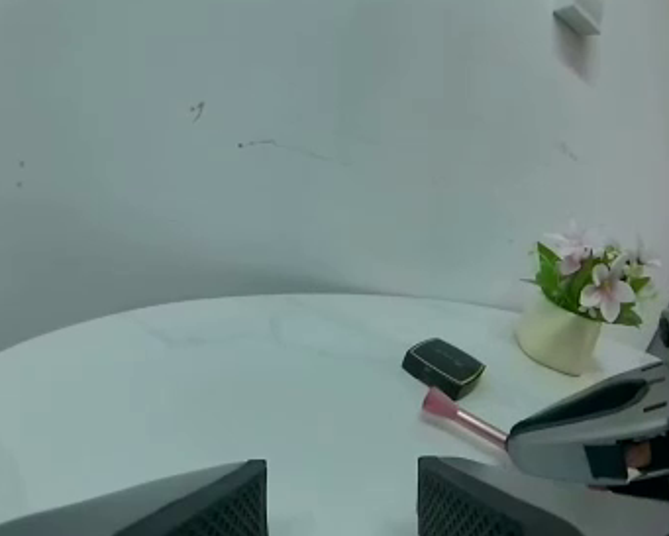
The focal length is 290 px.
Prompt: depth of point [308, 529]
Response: Point [308, 529] sits about 11.1 centimeters away.

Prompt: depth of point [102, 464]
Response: Point [102, 464] sits about 11.7 centimeters away.

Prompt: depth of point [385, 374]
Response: Point [385, 374] sits about 25.1 centimeters away.

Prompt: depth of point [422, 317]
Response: Point [422, 317] sits about 39.2 centimeters away.

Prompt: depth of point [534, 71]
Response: Point [534, 71] sits about 38.3 centimeters away.

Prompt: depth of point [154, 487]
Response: Point [154, 487] sits about 5.6 centimeters away.

